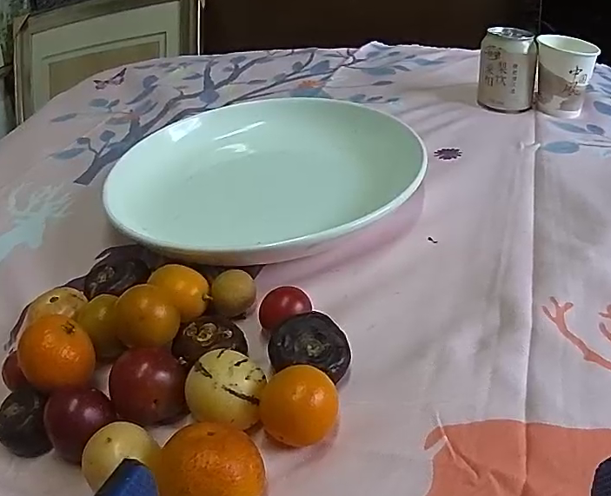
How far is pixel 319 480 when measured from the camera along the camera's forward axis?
223mm

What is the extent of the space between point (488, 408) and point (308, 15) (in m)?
1.259

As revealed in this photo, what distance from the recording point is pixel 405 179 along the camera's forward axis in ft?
1.297

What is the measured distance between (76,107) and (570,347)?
70.2cm

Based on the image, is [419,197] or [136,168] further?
[136,168]

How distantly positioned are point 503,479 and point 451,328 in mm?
103

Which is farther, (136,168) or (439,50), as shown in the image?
(439,50)

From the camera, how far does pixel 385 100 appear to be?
0.600 meters

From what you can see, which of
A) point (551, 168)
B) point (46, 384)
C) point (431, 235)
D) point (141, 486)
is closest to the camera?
point (141, 486)

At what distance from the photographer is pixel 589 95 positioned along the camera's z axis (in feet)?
1.887

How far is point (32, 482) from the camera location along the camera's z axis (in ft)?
0.765

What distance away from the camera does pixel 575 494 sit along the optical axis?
195 mm

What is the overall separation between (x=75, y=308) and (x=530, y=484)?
27.0cm

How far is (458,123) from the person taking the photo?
53.3 cm

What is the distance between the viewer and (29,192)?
496mm

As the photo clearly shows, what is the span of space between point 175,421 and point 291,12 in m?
1.255

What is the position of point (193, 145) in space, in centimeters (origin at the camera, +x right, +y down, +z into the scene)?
(-10.7, -9.7, 49.4)

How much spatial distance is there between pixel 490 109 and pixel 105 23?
1.214m

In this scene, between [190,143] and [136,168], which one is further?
[190,143]

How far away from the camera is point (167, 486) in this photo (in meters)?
0.199

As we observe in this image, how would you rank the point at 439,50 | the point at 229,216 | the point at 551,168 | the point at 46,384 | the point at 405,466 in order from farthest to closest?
the point at 439,50
the point at 551,168
the point at 229,216
the point at 46,384
the point at 405,466

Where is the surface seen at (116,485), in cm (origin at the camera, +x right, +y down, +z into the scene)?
(-4.0, 4.7, 9.7)

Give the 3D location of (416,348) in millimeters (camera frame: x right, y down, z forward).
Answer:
(61, 55, 285)
